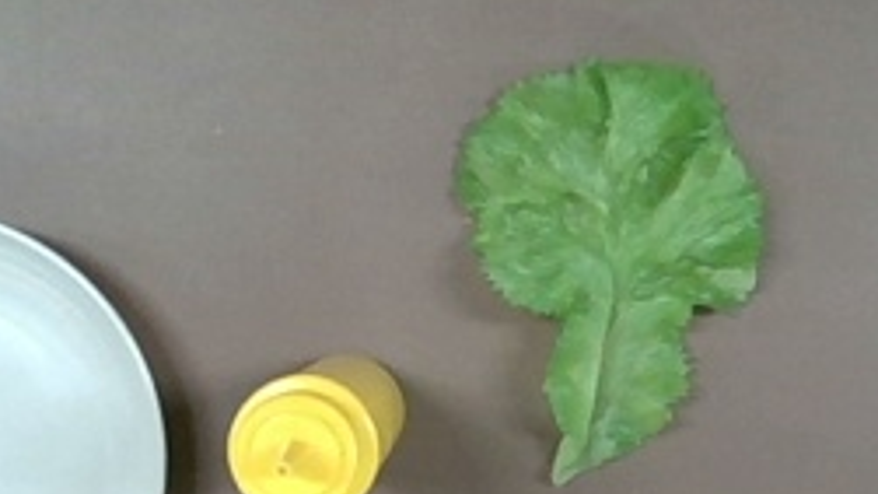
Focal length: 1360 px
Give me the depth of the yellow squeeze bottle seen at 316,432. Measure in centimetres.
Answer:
41.2 centimetres
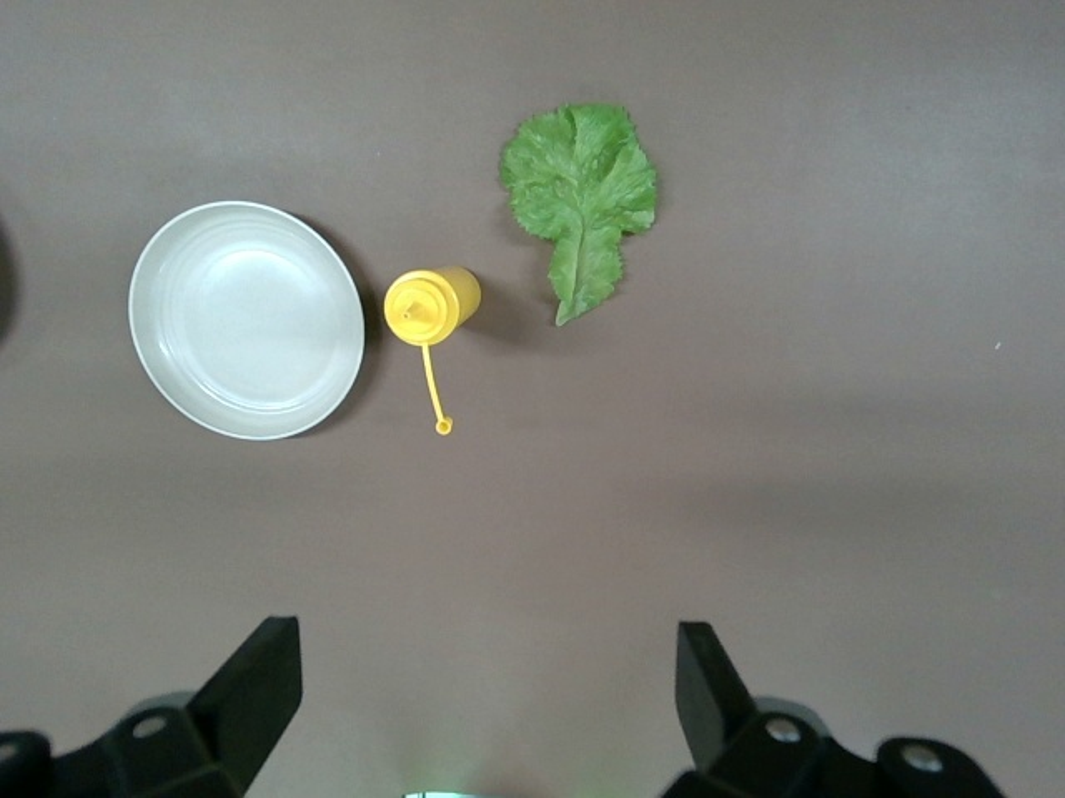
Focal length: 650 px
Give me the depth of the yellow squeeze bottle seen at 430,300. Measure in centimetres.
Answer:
39.0 centimetres
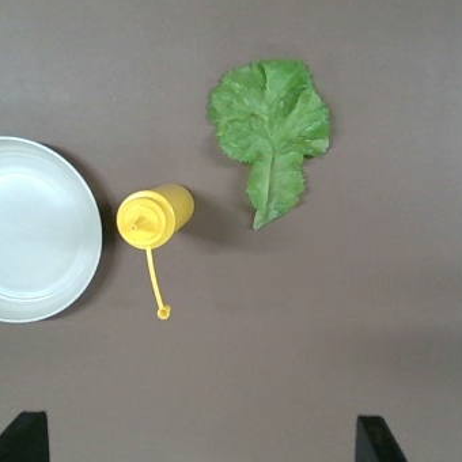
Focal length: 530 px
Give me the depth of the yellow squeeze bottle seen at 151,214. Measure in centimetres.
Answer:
40.8 centimetres
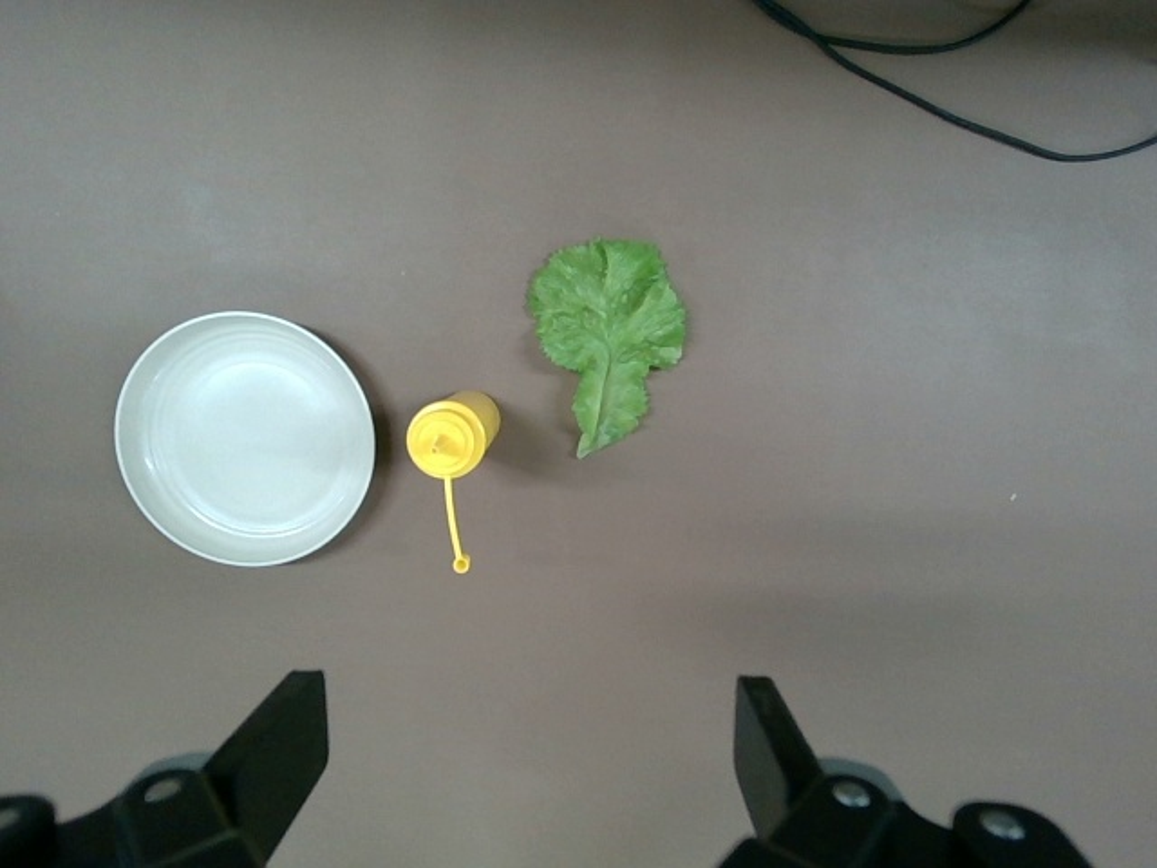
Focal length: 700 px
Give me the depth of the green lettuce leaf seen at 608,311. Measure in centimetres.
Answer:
53.8 centimetres
